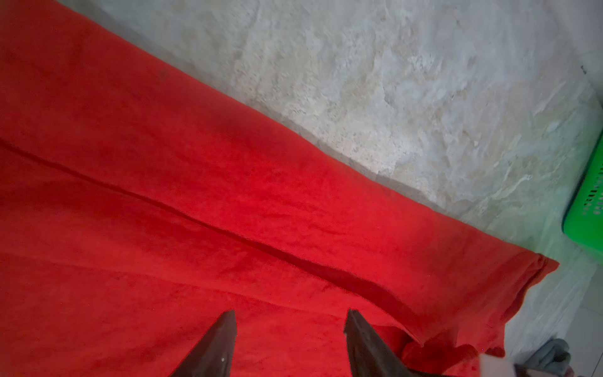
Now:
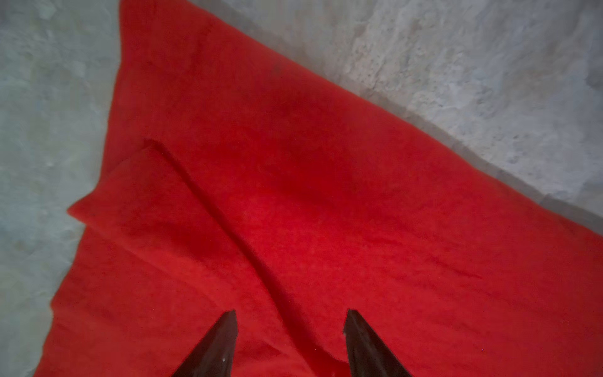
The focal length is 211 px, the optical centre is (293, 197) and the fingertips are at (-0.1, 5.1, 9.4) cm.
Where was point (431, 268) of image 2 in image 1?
[313, 233]
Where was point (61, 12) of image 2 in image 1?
out of view
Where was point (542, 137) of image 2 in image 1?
[369, 134]
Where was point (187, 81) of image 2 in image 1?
[65, 77]
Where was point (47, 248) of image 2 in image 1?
out of view
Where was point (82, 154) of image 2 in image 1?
out of view
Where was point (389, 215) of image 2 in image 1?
[276, 193]
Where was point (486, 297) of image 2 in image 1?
[352, 247]
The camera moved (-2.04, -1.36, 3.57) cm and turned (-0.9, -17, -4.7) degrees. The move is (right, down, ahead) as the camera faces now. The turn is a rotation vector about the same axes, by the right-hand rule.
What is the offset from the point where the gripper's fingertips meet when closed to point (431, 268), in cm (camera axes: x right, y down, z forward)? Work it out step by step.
Same point in image 1: (313, 233)
Lens distortion: small
With the camera's turn undone = (313, 233) rotated by (0.9, 17, 4.7) degrees = (377, 236)
Parallax in x = 377 − 431 = -54 px
Pixels from centre = 377 − 293 = 84 px
Depth = (focal length × move right − pixels from centre × move ahead) ÷ parallax = (211 × (-2.04) − 84 × 3.57) ÷ (-54) = (-430.44 − 299.88) ÷ (-54) = -730.32 ÷ (-54) = 13.5 cm
Right of the camera ≈ 8.9 cm
Down from the camera ≈ 4.2 cm
From the fingertips = (right, down, depth) − fingertips = (8.9, 4.2, 13.5) − (-0.1, 5.1, 9.4) = (9.0, -0.9, 4.1) cm
Would closing now pinch that exact spot? no
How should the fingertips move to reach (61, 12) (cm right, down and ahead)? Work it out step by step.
Same point in image 1: out of view, so can't triangulate
Depth by eye ≈ 9.9 cm
Right of the camera ≈ -10.9 cm
Down from the camera ≈ -8.2 cm
From the fingertips = (right, down, depth) − fingertips = (-10.9, -8.2, 9.9) − (-0.1, 5.1, 9.4) = (-10.8, -13.3, 0.5) cm
Would closing now pinch that exact spot? no
